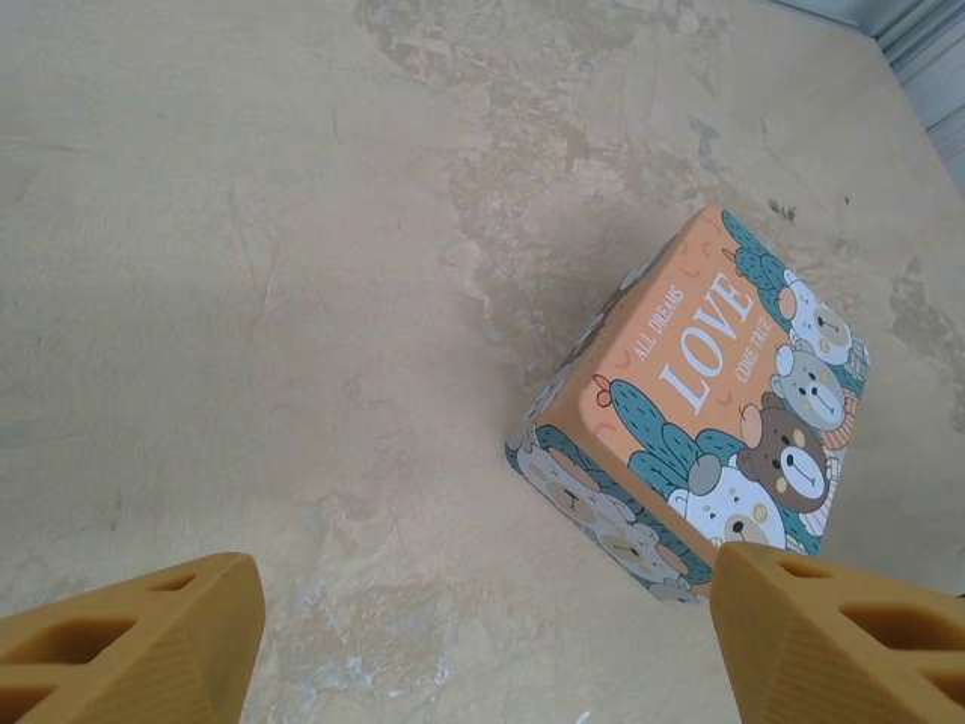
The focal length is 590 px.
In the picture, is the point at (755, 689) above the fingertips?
No.
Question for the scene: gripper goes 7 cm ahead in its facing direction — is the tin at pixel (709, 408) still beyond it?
Yes.
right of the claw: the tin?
Yes.
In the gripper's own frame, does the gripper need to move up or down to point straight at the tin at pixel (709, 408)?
Down.
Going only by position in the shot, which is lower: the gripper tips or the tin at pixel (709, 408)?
The gripper tips.
